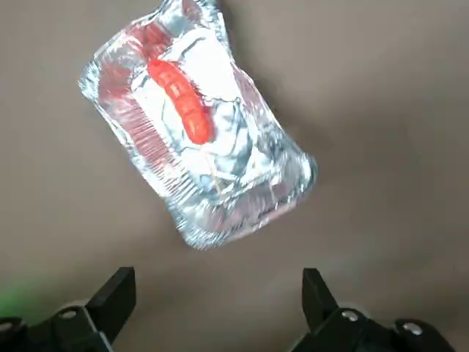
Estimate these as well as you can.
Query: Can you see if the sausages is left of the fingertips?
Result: yes
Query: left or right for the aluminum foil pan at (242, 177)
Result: right
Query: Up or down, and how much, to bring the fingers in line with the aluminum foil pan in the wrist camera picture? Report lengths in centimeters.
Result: up: 3.3 cm
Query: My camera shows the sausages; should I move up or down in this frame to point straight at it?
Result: up
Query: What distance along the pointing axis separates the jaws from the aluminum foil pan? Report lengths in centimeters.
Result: roughly 17.1 cm
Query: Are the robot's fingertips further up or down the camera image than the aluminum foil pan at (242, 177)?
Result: down
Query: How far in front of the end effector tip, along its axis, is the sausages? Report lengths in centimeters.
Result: roughly 15.8 cm
